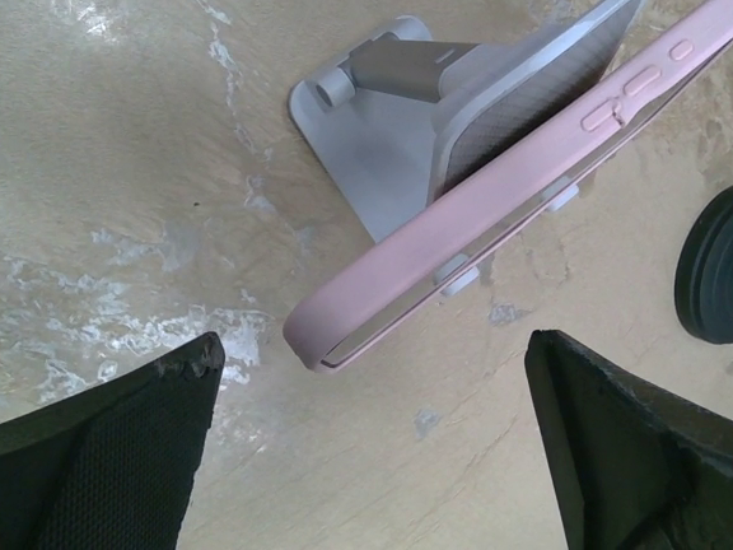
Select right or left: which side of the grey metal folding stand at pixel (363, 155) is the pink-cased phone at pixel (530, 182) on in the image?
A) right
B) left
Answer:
A
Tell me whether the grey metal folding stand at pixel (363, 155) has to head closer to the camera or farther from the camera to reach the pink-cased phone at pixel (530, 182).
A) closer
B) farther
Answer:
A
